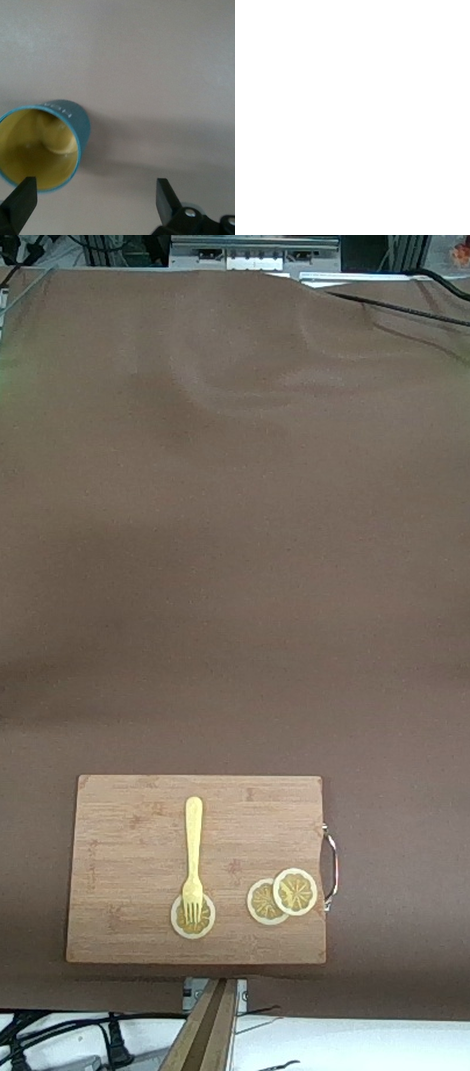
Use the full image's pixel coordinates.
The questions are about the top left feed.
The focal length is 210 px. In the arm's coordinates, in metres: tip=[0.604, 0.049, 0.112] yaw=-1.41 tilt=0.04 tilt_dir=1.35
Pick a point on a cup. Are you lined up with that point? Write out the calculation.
Cup: pixel (39, 145)
Going straight down, the gripper lands at: (106, 142)
Error right in the image ~ -0.090 m
Error up in the image ~ -0.001 m
Image right, in the arm's axes = (cos(yaw), sin(yaw)) = (cos(-1.41), sin(-1.41)) = (0.160, -0.987)
Image up, in the arm's axes = (-sin(yaw), cos(yaw)) = (0.987, 0.160)
Move = error right * image right + error up * image up = -0.090 * (0.160, -0.987) + (-0.001) * (0.987, 0.160) = (-0.015, 0.089) m
New position = tip + move = (0.604, 0.049) + (-0.015, 0.089) = (0.589, 0.138) m
Distance to move = sqrt((-0.015)**2 + 0.089**2) = 0.090 m
Lined up (within 0.02 m)? 0.090 >= 0.02, so no
